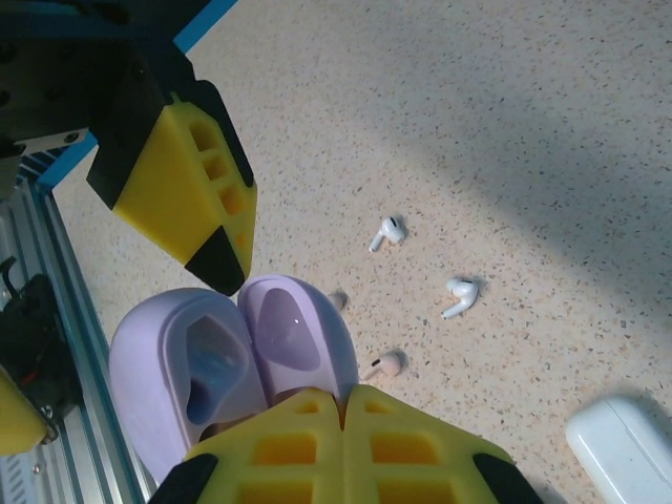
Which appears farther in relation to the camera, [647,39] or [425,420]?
[647,39]

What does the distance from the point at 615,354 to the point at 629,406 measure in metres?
0.036

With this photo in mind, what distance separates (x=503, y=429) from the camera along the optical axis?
0.847 feet

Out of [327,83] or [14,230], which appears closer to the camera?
[327,83]

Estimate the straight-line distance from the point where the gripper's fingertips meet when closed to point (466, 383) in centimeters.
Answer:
20.9

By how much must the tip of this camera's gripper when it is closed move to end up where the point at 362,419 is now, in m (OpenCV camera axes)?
(0.003, -0.005, -0.019)

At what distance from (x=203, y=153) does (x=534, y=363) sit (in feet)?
0.785

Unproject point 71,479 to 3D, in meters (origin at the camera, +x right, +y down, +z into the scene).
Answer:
(-0.249, 0.209, 0.382)

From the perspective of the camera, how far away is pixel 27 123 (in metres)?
0.122

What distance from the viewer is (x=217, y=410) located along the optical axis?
8.1 centimetres

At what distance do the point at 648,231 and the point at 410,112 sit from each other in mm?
213

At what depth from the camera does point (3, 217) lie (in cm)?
62.0

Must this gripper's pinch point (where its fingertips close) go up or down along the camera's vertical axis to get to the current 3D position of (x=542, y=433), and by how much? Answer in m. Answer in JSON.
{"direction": "down", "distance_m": 0.074}

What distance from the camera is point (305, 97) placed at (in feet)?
1.468

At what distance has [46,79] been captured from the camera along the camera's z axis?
0.376 feet

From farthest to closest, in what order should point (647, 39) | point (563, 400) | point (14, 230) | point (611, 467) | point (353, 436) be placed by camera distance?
point (14, 230) > point (647, 39) > point (563, 400) > point (611, 467) > point (353, 436)

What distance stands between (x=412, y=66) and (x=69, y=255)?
47.0 cm

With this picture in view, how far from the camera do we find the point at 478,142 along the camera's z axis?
34.1cm

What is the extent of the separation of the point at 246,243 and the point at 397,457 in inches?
3.66

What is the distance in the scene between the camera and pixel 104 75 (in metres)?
0.128

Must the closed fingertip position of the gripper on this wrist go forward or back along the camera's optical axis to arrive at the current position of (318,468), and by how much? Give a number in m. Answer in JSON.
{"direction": "back", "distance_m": 0.034}

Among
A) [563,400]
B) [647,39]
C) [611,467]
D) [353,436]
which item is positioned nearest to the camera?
[353,436]

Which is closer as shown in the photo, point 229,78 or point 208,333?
point 208,333

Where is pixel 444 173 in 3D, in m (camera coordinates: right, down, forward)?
(0.089, -0.069, 0.343)

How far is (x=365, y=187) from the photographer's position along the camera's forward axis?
37.0 centimetres

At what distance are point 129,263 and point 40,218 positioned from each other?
0.753ft

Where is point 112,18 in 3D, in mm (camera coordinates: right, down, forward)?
(-71, -75, 129)
